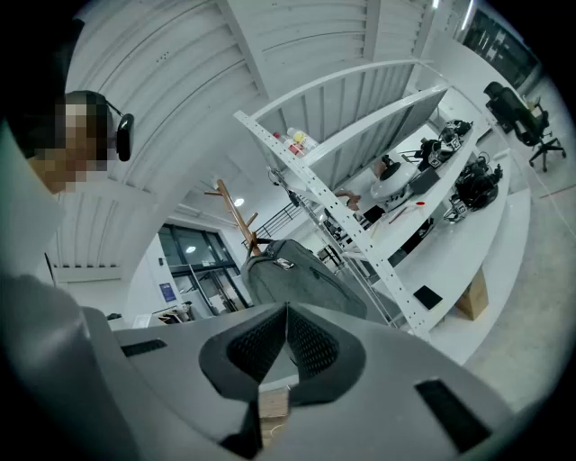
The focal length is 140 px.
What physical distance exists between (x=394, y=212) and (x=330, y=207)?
0.54 metres

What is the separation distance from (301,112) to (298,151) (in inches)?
19.70

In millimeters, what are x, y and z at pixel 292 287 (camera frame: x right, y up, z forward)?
(11, -174, 402)

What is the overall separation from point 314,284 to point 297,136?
1.961ft

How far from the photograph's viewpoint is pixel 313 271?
0.45 m

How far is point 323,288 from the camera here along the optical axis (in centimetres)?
40.9

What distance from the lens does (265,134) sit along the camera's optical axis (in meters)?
0.54

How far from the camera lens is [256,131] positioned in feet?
1.82

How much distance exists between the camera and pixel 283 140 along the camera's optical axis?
1.731ft

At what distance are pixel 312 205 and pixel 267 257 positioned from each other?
66.8cm

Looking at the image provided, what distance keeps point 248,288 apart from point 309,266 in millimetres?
218

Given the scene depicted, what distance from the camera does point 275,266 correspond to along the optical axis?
453 millimetres

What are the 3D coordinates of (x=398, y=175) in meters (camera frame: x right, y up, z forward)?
(0.650, 0.334, 0.642)

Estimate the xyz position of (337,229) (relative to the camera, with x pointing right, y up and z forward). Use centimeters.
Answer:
(115.4, 5.2, 306.6)

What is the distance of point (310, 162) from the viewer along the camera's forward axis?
0.48 m

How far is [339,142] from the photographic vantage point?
466 millimetres

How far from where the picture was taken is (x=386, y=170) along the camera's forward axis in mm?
759

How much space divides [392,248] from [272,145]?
2.049ft
